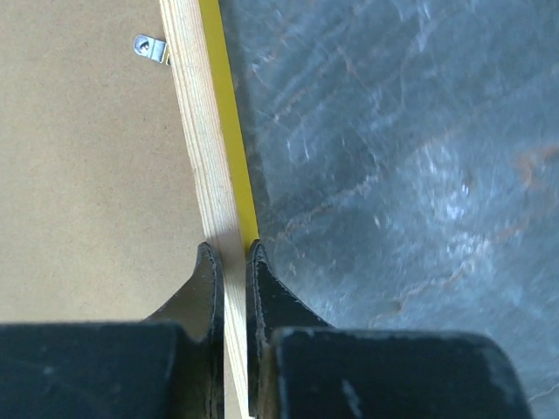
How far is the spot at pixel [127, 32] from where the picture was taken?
roughly 15.0 cm
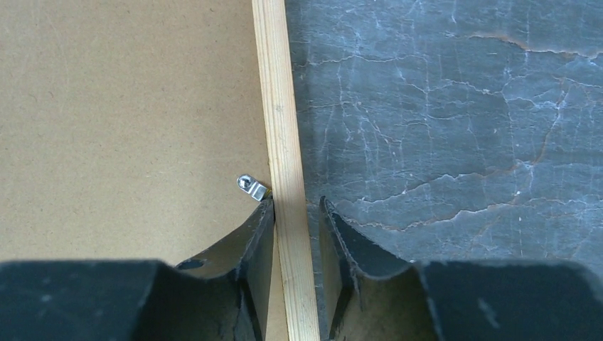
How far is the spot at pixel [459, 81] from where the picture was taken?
roughly 16.3 cm
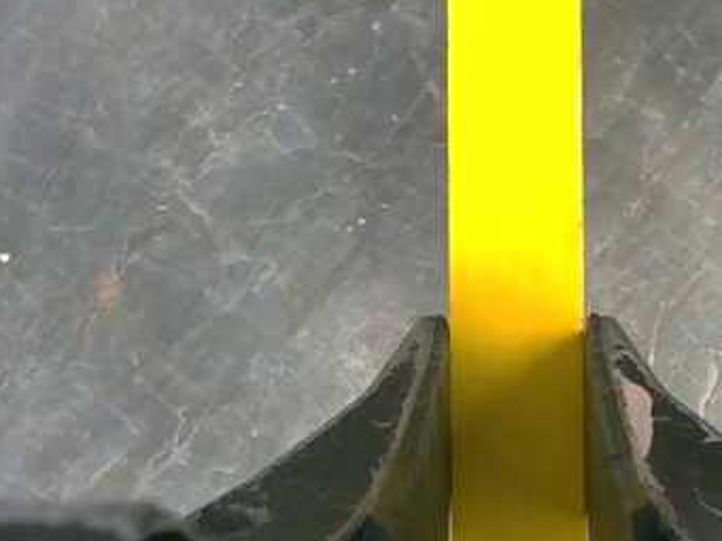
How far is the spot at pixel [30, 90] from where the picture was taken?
roughly 50.4 cm
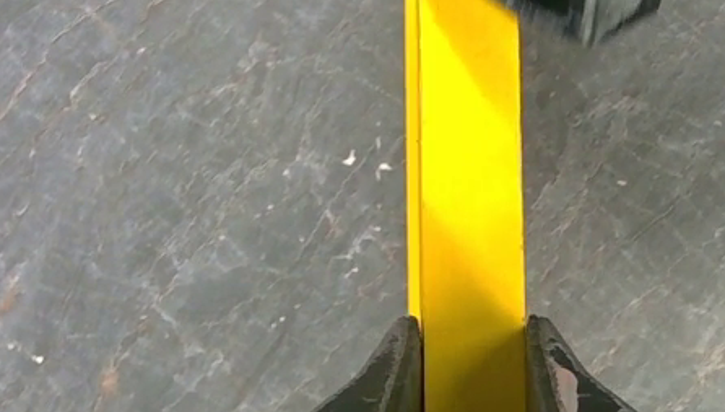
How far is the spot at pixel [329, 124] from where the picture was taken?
roughly 50.1 cm
